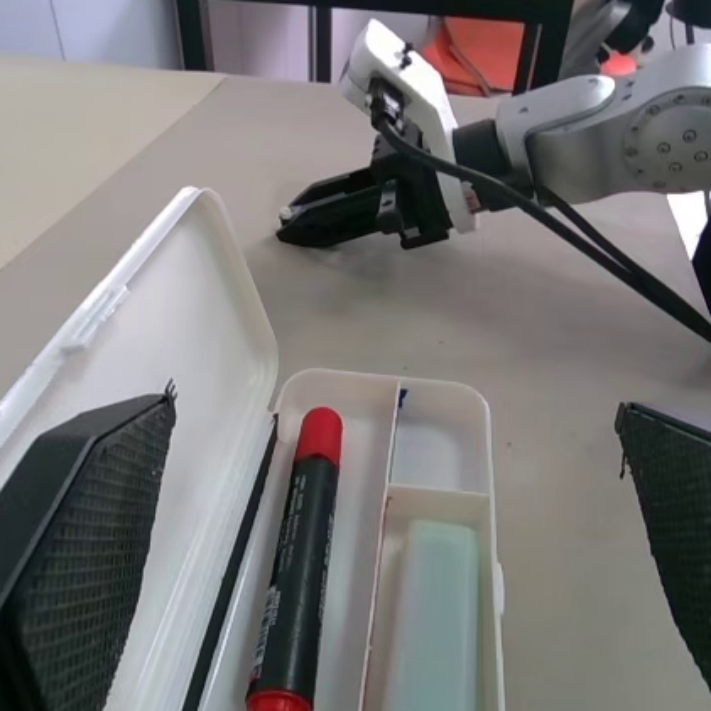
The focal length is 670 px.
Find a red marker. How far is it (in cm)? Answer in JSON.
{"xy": [289, 640], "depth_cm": 19.1}
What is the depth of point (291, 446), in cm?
27.0
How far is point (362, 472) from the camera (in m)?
0.257
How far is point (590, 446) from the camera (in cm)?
27.6
